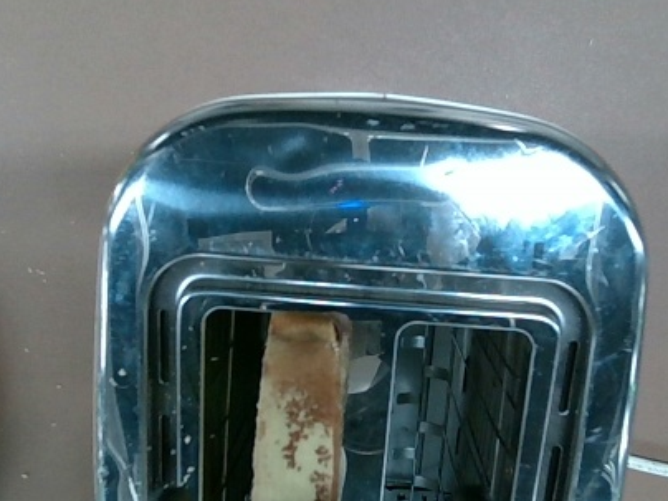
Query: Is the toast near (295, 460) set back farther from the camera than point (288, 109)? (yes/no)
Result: no
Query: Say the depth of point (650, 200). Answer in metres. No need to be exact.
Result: about 0.33m
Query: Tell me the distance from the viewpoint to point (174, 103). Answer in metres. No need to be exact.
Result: about 0.34m
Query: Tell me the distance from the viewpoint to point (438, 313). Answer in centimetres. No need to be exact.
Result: about 17cm
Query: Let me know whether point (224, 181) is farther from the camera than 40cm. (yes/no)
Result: no
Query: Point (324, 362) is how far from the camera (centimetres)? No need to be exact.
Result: about 15cm
